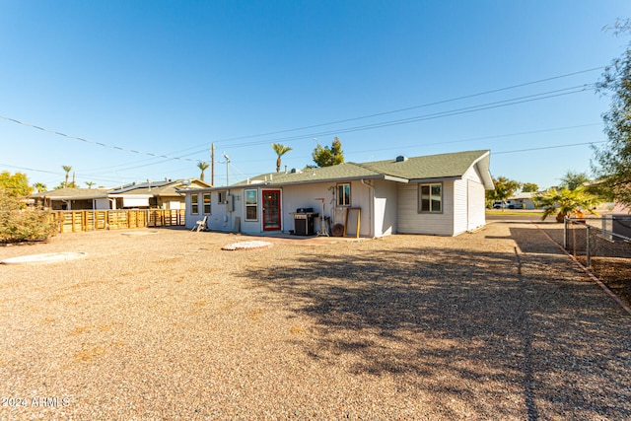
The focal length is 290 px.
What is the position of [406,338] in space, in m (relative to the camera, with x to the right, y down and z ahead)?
(1.00, 1.41, 3.22)

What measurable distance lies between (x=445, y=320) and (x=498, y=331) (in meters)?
0.58

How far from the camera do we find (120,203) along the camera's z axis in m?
25.7

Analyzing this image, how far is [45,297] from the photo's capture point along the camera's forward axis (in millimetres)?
4734

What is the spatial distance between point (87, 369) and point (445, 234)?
512 inches

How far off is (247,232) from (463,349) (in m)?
13.5

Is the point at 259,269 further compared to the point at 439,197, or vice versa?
the point at 439,197

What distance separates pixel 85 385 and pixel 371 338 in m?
2.62

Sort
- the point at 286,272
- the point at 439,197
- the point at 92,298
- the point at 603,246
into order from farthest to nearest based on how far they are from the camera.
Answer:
the point at 439,197 → the point at 603,246 → the point at 286,272 → the point at 92,298

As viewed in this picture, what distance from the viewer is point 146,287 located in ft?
17.4

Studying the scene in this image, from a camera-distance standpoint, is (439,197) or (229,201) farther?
(229,201)

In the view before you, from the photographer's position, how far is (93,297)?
4723 millimetres

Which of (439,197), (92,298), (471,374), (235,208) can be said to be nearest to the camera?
(471,374)

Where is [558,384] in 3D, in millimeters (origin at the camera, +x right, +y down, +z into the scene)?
(1952, 1393, 2348)

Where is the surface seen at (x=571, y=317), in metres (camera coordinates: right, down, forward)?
(3.28, 1.38, 3.75)

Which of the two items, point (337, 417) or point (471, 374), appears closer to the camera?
point (337, 417)

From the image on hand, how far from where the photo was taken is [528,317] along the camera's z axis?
3.76m

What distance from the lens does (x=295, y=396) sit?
221 centimetres

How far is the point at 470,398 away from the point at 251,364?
5.95ft

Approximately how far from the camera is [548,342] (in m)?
3.08

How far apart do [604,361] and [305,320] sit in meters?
2.98

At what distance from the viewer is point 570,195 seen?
1811 cm

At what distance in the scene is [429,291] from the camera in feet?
16.4
